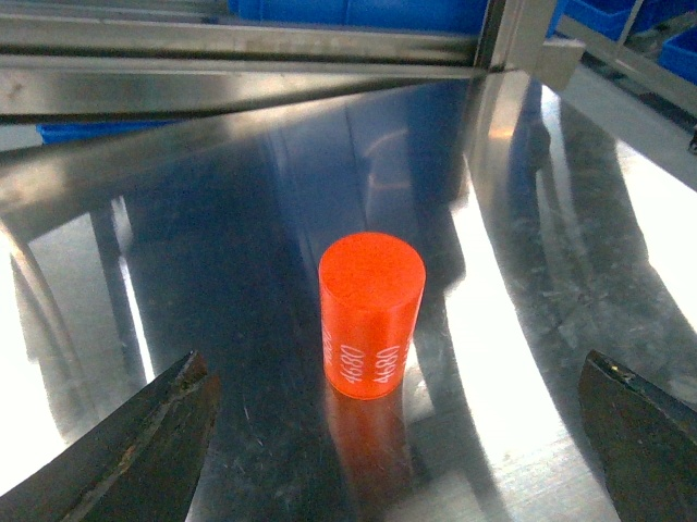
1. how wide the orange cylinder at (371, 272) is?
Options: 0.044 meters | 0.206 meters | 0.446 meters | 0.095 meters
0.044 meters
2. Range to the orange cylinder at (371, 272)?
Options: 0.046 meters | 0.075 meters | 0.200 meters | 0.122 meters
0.200 meters
